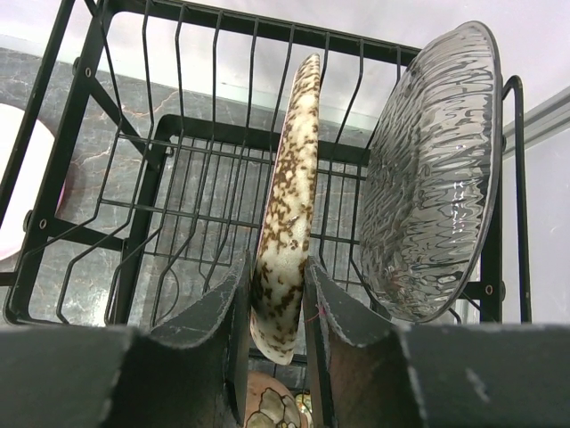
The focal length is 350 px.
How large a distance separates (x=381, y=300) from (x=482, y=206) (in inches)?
3.30

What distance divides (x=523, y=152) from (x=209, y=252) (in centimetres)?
33.8

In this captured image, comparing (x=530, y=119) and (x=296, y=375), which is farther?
(x=530, y=119)

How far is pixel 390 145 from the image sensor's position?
19.0 cm

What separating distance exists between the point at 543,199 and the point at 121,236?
1.682 feet

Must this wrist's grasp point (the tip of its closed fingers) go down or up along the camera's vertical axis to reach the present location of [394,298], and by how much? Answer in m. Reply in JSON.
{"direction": "down", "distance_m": 0.019}

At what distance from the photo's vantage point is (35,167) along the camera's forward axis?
1.406ft

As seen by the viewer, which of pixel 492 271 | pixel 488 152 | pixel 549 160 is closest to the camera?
pixel 488 152

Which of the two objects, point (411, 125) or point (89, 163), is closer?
point (411, 125)

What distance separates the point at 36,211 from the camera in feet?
0.617

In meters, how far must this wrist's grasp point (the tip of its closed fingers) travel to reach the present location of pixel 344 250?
0.302

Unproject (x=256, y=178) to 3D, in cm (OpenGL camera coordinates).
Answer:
(-3.6, 4.7, -45.6)

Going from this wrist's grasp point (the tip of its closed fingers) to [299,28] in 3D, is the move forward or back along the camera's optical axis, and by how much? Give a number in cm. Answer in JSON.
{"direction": "forward", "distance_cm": 6.9}

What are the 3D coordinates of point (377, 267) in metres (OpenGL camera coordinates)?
(0.048, -0.027, -0.180)

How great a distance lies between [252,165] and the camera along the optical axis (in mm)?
460

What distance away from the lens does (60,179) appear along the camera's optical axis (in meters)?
0.201

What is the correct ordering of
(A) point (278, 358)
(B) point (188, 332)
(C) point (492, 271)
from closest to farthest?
(B) point (188, 332)
(A) point (278, 358)
(C) point (492, 271)

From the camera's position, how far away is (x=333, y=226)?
0.448 metres

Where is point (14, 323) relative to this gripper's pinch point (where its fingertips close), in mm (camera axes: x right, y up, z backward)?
(-132, -33, -23)

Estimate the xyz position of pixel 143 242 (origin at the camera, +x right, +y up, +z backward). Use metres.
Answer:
(-0.158, -0.031, -0.394)

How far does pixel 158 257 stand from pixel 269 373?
0.624 feet

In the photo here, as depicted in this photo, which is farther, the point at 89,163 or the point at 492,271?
the point at 89,163

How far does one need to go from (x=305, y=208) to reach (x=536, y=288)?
396 millimetres

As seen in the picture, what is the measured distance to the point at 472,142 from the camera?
4.86 inches

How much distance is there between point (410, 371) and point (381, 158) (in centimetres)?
18.3

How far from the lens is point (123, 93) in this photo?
46.7 centimetres

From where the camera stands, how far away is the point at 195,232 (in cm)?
43.4
